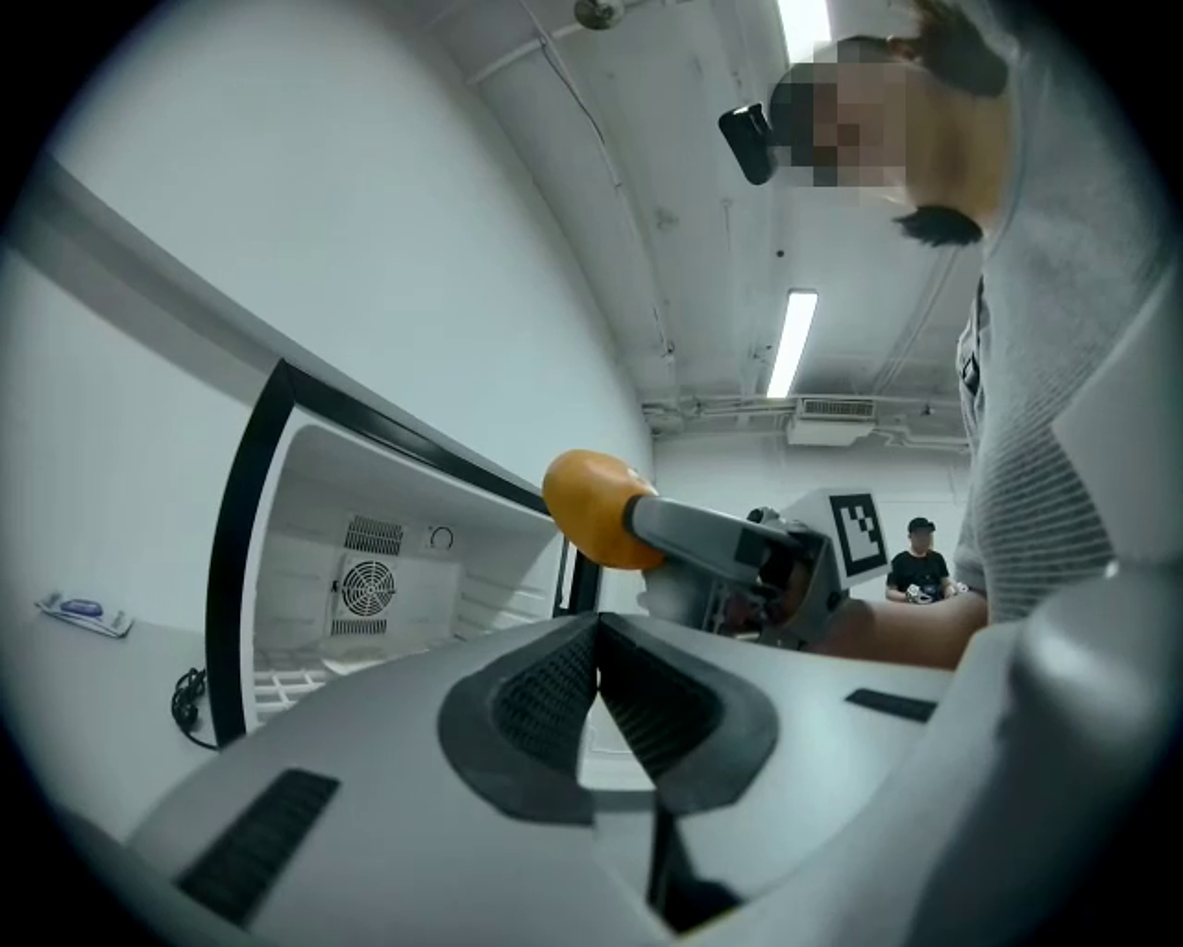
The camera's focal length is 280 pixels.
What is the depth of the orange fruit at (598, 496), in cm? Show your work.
Actual span ≈ 6.7 cm
Edges: (592, 452), (609, 566)
Span in the image = √((609 − 592)² + (566 − 452)²) = 115 px
Distance from the camera = focal length × actual span / span in the image = 280 × 6.7 / 115 = 16.3 cm
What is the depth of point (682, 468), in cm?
379.4
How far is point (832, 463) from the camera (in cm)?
309.4
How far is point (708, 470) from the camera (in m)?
3.660
